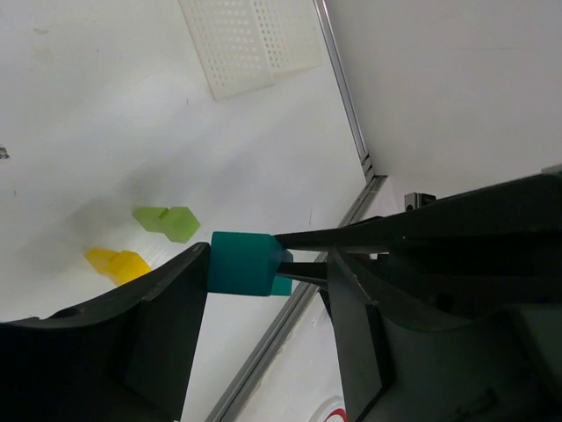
Operator: Determine whether point (344, 145) is positioned at a distance of less than 170 cm from the camera.
A. Yes
B. No
Robot: A.
Operator: Camera-to-point (154, 69) range?
A. 37 cm
B. 25 cm
C. 55 cm
D. 82 cm
Robot: A.
Operator: quick q: point (36, 252) farther from cam than point (371, 405)?
A. No
B. Yes
Robot: B.
Operator: Point (98, 14) and point (368, 323): which of them is farther from the lens?
A. point (98, 14)
B. point (368, 323)
Robot: A.
Operator: Range to point (216, 382)?
A. 45 cm
B. 86 cm
C. 24 cm
Robot: A.
Operator: What is the distance between point (98, 14) and point (154, 69), measured point to point?
A. 4 cm
B. 7 cm
C. 3 cm
Robot: B.
